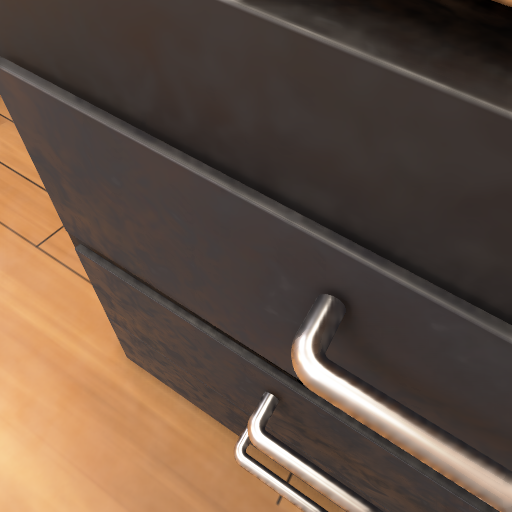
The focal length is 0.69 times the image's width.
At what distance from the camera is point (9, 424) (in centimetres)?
64.8

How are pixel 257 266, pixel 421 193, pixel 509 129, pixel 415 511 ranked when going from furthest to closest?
pixel 415 511, pixel 257 266, pixel 421 193, pixel 509 129

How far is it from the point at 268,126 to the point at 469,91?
8.2 centimetres

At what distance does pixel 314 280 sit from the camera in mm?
206

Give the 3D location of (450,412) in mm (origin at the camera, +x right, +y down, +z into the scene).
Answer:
(123, 99, 225)

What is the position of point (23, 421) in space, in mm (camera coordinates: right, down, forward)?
(-425, 303, 653)

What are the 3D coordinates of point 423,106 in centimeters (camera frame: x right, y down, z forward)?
(6.0, -5.3, 12.8)

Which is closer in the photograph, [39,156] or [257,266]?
[257,266]

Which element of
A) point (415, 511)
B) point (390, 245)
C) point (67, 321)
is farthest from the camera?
point (67, 321)

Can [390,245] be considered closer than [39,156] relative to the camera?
Yes

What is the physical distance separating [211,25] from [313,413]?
0.34 meters

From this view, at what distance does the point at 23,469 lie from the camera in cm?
61.2

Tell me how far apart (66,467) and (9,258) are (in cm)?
49.0

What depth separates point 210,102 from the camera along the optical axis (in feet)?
0.58

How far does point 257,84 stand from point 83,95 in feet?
0.44

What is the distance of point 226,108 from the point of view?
0.17m

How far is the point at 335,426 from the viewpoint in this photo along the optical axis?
1.145 ft

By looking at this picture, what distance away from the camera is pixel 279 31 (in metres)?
0.14

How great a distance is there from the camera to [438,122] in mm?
129

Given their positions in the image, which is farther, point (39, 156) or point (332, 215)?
point (39, 156)

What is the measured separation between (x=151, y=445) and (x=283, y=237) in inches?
24.46

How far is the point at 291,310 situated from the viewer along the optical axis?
0.24 meters

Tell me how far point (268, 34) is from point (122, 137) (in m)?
0.11
